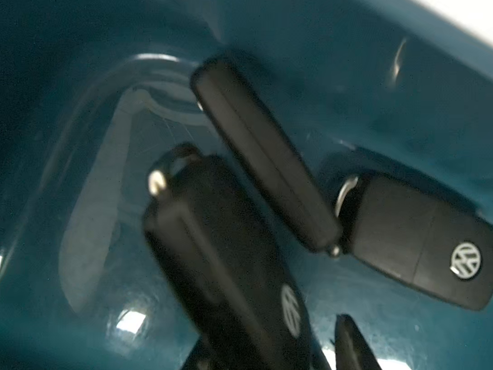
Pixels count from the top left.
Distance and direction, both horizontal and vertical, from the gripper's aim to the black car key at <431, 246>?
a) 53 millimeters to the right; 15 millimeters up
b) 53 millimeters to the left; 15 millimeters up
a) 53 millimeters to the right; 15 millimeters up
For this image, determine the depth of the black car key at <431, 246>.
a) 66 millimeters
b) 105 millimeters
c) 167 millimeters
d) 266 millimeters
b) 105 millimeters
